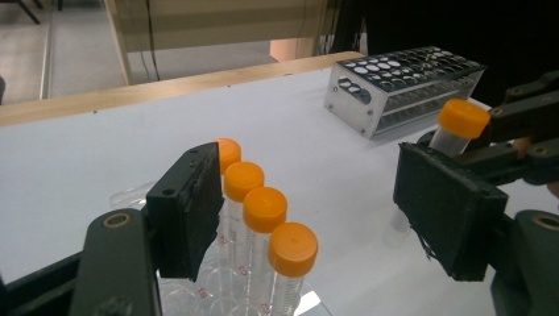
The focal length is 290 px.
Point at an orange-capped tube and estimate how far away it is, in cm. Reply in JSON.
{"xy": [463, 117], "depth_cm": 13.7}
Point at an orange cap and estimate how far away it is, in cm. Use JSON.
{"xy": [294, 242], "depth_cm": 11.9}
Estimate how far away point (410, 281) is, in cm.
24.1
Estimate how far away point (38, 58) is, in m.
2.044
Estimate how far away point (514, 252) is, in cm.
6.0
